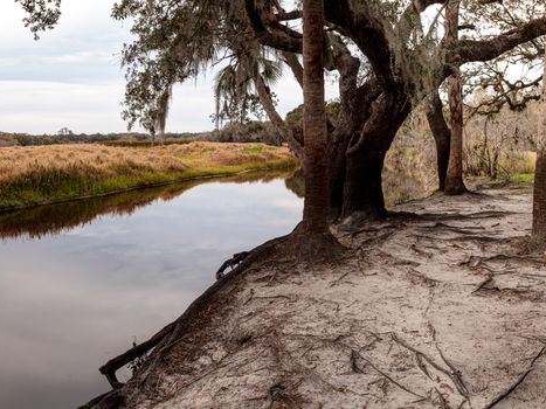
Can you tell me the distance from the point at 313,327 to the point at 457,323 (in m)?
1.23

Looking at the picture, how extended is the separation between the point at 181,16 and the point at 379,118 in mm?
3667

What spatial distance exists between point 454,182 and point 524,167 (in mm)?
11306

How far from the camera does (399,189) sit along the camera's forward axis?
21.4 m

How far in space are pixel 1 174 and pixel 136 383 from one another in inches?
719

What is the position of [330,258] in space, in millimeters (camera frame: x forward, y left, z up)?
(7226, -744, -702)

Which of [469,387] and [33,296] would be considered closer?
[469,387]

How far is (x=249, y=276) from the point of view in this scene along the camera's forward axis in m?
7.09

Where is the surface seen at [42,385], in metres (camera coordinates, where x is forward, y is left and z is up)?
(5.64, 2.30, -1.80)

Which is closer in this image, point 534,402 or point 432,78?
point 534,402

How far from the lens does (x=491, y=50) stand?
8984 millimetres

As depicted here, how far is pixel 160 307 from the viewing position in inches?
317

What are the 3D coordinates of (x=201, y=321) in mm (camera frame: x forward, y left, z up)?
(5823, 737, -1218)

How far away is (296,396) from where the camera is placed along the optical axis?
3.66 metres

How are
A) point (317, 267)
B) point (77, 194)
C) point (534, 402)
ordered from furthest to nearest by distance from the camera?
point (77, 194)
point (317, 267)
point (534, 402)

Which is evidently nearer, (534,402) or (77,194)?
(534,402)

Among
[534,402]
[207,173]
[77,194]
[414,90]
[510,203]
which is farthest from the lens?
[207,173]

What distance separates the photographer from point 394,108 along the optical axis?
9.19 meters

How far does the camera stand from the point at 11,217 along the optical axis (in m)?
17.1

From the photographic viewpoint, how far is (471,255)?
7290mm

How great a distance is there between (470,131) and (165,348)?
2084cm

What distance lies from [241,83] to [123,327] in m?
7.99

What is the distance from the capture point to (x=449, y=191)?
1455 centimetres
